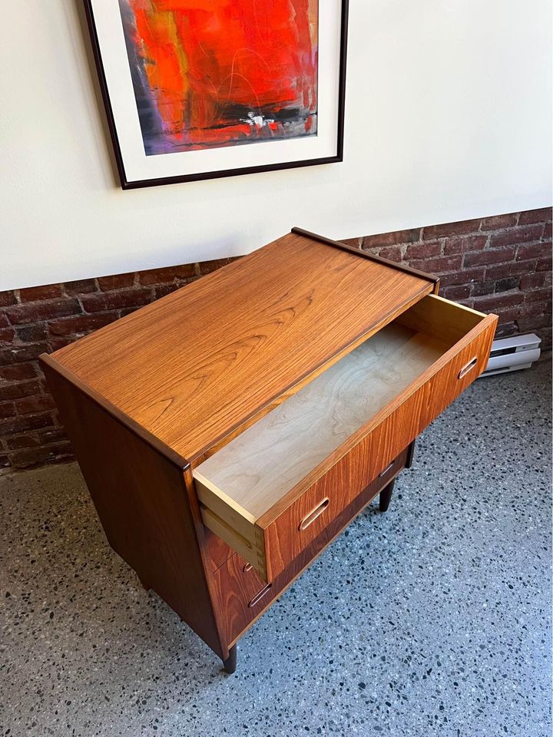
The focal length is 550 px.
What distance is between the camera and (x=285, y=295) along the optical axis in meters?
1.22

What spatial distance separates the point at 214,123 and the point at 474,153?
0.81m

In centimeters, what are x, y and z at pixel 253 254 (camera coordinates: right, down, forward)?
(-6, -28, 136)

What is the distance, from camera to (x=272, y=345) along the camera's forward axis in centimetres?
107

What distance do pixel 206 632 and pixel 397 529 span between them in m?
0.66

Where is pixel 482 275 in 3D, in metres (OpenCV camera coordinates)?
(0.73, -0.33, 1.94)

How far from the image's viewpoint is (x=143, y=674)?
1311 mm

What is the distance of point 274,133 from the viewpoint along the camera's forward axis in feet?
4.57

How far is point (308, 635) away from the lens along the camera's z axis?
1.38 m

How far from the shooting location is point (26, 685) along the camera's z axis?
130cm

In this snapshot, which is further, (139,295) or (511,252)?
(511,252)

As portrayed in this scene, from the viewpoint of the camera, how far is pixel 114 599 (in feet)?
4.78

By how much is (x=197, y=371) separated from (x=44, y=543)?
0.93 metres

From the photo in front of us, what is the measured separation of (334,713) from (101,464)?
78cm

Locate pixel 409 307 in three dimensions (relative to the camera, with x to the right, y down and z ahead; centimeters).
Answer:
(30, -14, 123)

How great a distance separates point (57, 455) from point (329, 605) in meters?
0.98

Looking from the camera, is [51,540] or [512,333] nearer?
[51,540]

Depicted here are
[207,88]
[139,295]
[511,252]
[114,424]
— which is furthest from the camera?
[511,252]

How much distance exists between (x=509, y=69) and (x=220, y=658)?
67.4 inches

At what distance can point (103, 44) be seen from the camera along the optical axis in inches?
45.4

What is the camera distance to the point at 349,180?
5.11 ft

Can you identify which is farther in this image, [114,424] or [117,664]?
[117,664]

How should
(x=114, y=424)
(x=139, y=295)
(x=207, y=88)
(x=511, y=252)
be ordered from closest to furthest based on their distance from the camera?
(x=114, y=424) → (x=207, y=88) → (x=139, y=295) → (x=511, y=252)
